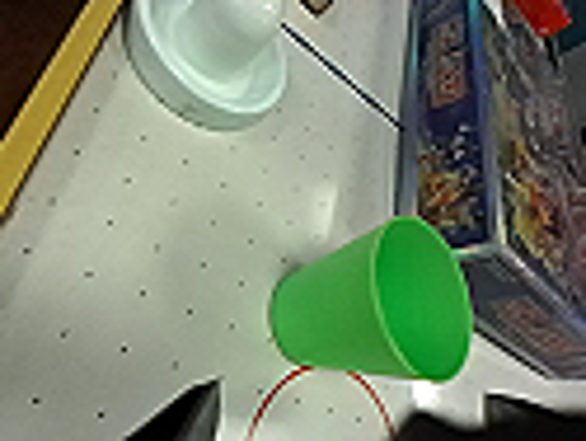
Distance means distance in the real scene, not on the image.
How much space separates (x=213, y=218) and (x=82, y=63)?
0.098 meters

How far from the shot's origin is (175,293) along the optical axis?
20.8 cm

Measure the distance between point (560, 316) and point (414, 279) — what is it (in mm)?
165

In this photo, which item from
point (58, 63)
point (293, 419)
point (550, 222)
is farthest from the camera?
point (550, 222)

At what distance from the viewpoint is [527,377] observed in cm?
41.9

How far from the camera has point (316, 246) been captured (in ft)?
0.927

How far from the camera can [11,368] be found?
15.7 centimetres

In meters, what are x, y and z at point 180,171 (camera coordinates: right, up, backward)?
(-0.061, 0.027, -0.230)

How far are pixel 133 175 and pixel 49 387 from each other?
0.101 m

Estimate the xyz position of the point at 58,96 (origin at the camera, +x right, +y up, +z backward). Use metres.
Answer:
(-0.102, 0.054, -0.182)

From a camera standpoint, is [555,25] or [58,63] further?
[555,25]

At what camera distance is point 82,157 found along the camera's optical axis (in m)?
0.197

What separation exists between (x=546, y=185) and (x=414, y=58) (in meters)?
0.174

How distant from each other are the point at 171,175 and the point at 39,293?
3.38 inches

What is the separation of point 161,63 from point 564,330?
35.2 centimetres

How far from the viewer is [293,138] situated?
299 millimetres

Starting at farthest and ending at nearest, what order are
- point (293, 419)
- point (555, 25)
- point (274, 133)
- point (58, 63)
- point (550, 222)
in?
point (555, 25), point (550, 222), point (274, 133), point (293, 419), point (58, 63)

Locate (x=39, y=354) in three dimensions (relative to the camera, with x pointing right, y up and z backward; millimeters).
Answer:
(-99, -52, -164)

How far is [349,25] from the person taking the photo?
0.396 m

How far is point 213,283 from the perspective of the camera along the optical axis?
0.731ft

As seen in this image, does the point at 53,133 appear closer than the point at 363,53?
Yes

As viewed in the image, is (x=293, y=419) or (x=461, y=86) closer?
(x=293, y=419)

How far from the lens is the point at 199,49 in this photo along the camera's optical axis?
23.8cm
